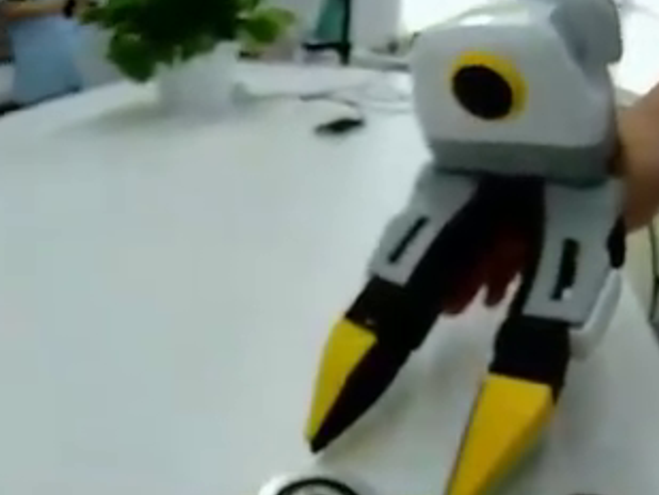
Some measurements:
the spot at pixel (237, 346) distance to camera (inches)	8
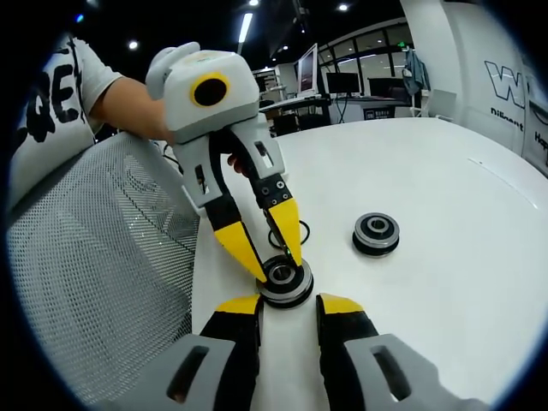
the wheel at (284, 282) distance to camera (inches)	5
